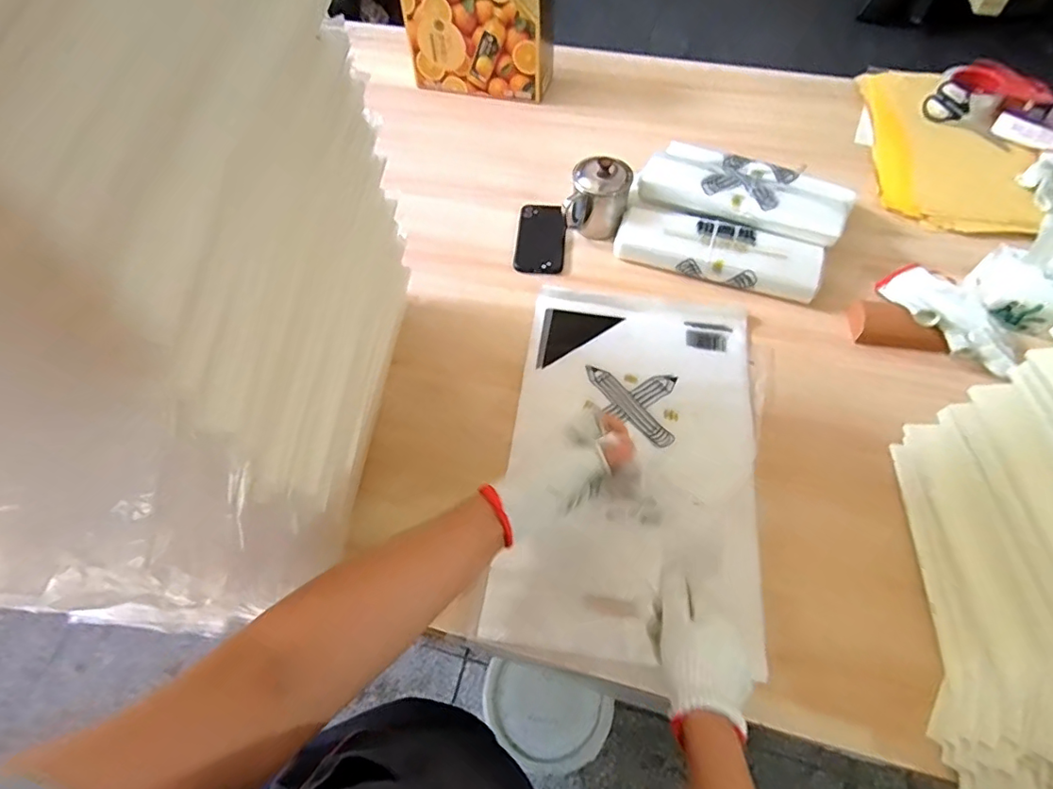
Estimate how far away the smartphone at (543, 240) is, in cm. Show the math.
Edge pixels: (540, 204), (540, 274)
Physical span across the view ≈ 11.3 cm
Apparent span = 274 − 204 = 70 px
Focal length ≈ 530 px
Depth = focal length × physical span / apparent span = 530 × 11.3 / 70 = 85.6 cm
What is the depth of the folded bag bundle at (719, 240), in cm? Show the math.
Edge pixels: (621, 223), (820, 283)
Physical span across the view ≈ 31.2 cm
Apparent span = √((820 − 621)² + (283 − 223)²) = 208 px
Depth = focal length × physical span / apparent span = 530 × 31.2 / 208 = 79.5 cm
